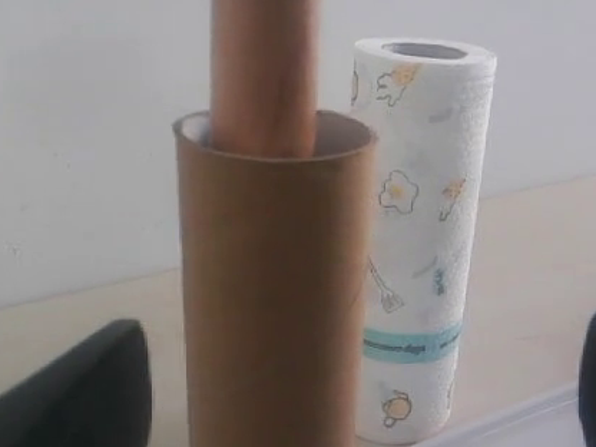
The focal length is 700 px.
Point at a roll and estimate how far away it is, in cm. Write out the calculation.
Location: (427, 227)
Opposite edges: (401, 445), (425, 40)
Span in the image = √((425 − 401)² + (445 − 40)²) = 406 px
Actual span ≈ 25.0 cm
Distance = focal length × actual span / span in the image = 700 × 25.0 / 406 = 43.1 cm
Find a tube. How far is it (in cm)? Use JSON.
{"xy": [277, 356], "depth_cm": 16.8}
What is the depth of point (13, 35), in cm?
48.6
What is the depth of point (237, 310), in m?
0.164
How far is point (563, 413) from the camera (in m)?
0.486
